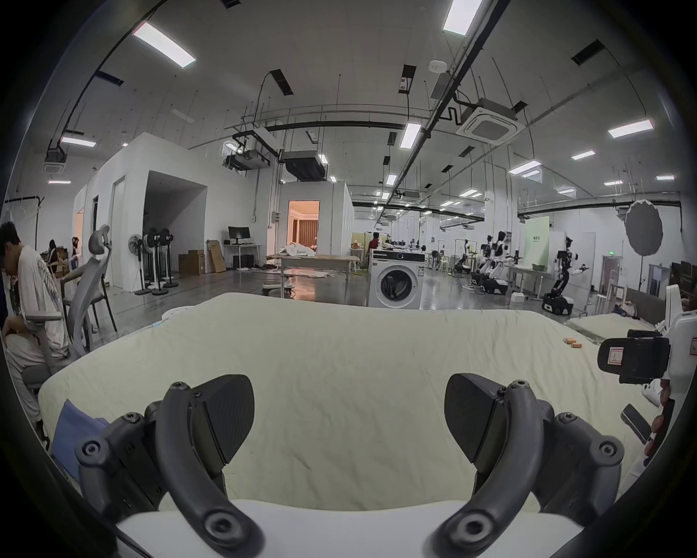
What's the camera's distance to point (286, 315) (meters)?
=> Close to 0.847 m.
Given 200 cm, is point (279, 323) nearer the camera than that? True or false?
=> true
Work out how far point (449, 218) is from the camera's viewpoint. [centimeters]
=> About 767.8 cm.
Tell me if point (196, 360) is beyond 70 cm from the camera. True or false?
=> false
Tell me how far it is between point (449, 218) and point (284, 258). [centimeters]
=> Around 772.0 cm, point to point.
